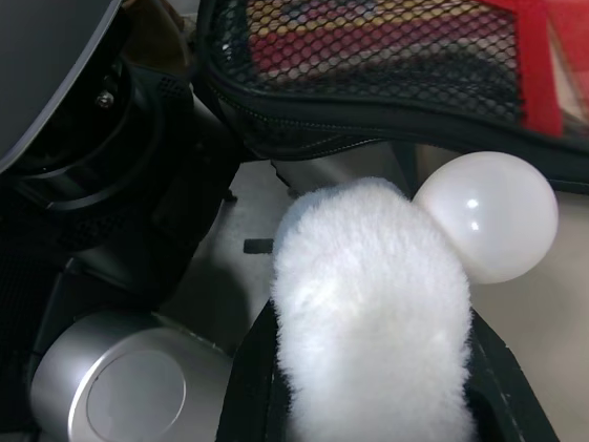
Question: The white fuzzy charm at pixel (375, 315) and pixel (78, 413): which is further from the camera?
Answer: Pixel (78, 413).

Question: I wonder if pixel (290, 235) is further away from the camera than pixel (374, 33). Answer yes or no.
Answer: No.

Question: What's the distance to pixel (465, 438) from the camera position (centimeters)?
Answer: Roughly 6.0 centimeters.

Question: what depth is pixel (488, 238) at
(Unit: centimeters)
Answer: Roughly 7.9 centimeters.

